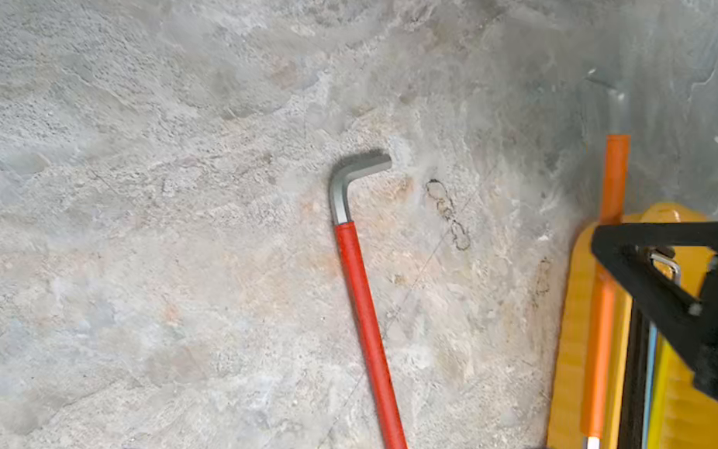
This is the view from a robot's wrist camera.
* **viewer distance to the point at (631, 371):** 40.8 cm
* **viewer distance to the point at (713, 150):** 55.3 cm
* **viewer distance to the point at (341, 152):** 35.3 cm
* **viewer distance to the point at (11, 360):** 26.4 cm
